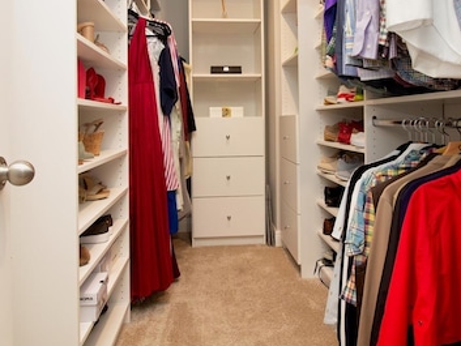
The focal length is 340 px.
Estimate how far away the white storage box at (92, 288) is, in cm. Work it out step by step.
Endpoints: (94, 273), (94, 305)
Real span: about 12.3 cm
Span in pixels = 305 - 273 = 32 px
Distance from the camera = focal length * real span / span in pixels = 340 * 12.3 / 32 = 130.7 cm
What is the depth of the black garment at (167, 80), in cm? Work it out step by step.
Endpoints: (166, 44), (169, 115)
Real span: about 39.5 cm
Span in pixels = sqrt((169 - 166)^2 + (115 - 44)^2) = 71 px
Distance from the camera = focal length * real span / span in pixels = 340 * 39.5 / 71 = 189.2 cm
